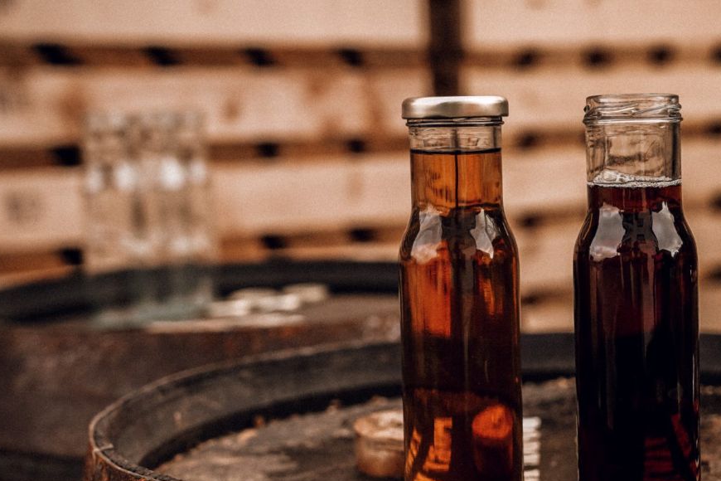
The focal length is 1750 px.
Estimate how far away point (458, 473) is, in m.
0.90
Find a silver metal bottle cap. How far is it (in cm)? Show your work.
Pixel: (455, 107)
Edges: (404, 108), (507, 104)
Apparent size = √((507 - 404)² + (108 - 104)²) = 103 px
Real size ≈ 5.1 cm
Distance = focal length · real size / apparent size = 1750 · 5.1 / 103 = 86.7 cm
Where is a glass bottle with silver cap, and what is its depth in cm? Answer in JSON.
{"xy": [458, 311], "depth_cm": 89.7}
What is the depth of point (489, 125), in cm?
87.7
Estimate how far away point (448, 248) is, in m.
0.89
